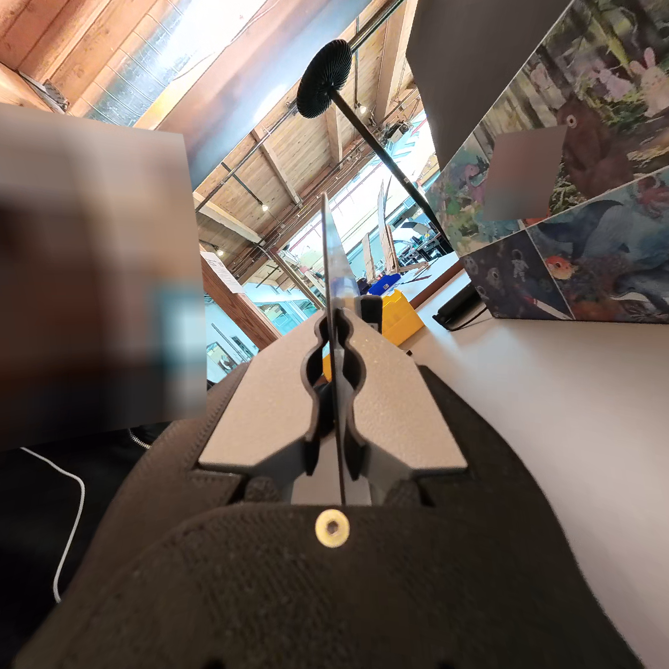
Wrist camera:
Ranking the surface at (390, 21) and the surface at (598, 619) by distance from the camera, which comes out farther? The surface at (390, 21).
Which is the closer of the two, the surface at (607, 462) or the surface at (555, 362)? The surface at (607, 462).
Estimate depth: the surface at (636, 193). 0.184 meters.
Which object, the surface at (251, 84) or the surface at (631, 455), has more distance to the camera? The surface at (251, 84).
